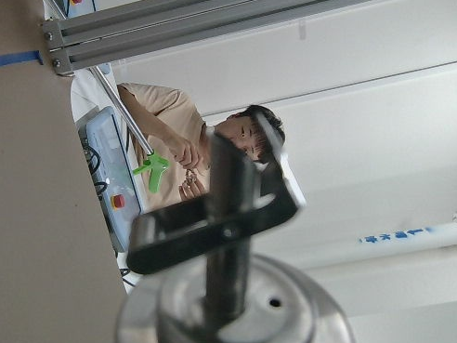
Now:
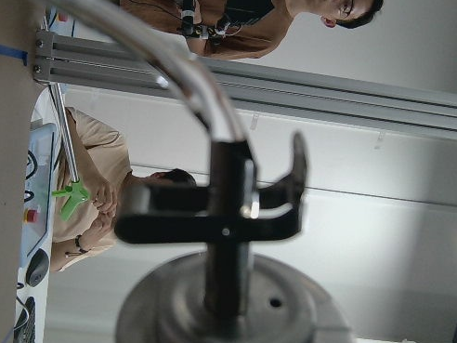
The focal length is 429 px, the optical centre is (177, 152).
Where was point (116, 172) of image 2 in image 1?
[191, 128]
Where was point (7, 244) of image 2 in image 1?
[95, 241]
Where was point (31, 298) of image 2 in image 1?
hidden
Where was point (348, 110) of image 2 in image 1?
out of view
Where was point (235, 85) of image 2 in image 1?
out of view
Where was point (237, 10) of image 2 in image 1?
out of view
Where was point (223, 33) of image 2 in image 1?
out of view
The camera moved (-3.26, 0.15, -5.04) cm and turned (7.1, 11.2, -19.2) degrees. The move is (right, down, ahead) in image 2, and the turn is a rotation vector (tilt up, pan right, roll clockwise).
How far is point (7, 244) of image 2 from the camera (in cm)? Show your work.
Same point in image 1: (95, 241)
Lens distortion: small
Without the rotation = (95, 241) rotated by (-7.1, -11.2, 19.2) degrees = (-37, 255)
Shift in x = -37 - 7 = -44 px
Pixels from centre = -37 - 177 = -214 px
Depth = (focal length * move right - pixels from centre * move ahead) / shift = (429 * (-3.26) - (-214) * (-5.04)) / (-44) = (-1398.54 - 1078.56) / (-44) = -2477.1 / (-44) = 56.3 cm
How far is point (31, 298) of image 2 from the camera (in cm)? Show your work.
Same point in image 1: hidden, so can't triangulate
Depth ≈ 113.4 cm
